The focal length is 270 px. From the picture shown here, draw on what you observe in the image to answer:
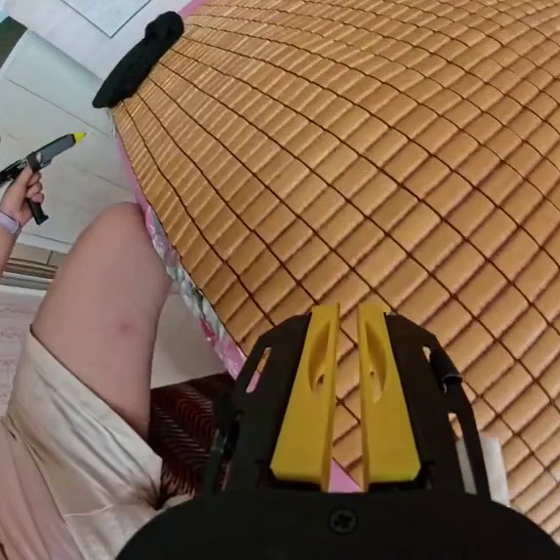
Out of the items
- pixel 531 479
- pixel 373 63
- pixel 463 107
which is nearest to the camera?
pixel 531 479

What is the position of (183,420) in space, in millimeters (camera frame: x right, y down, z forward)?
(-185, 245, 450)

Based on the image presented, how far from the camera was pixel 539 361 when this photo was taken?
0.424 ft

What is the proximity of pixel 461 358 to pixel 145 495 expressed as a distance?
379 mm

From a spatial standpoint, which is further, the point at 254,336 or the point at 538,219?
the point at 254,336

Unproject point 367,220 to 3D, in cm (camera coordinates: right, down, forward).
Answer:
(7.1, -5.1, 21.8)

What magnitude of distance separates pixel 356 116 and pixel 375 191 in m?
0.091

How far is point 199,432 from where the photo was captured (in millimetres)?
425

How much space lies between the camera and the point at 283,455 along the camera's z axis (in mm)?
59

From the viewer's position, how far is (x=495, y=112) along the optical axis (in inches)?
6.92

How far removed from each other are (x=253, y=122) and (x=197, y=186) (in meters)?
0.100

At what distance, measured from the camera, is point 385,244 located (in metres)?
0.206

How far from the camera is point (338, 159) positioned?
0.792 feet

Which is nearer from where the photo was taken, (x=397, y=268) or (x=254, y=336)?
(x=397, y=268)

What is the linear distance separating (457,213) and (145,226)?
0.395 m

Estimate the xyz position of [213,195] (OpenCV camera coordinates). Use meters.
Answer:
(-0.078, -0.096, 0.309)

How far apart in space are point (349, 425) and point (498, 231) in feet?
0.652

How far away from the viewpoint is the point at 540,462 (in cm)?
11.0

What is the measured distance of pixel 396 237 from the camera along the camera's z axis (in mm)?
202

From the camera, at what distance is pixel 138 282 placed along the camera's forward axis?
0.367m

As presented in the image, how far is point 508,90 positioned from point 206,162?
1.138 ft

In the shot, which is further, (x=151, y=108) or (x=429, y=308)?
(x=151, y=108)

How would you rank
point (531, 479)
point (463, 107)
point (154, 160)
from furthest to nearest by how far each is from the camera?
point (154, 160) > point (463, 107) > point (531, 479)
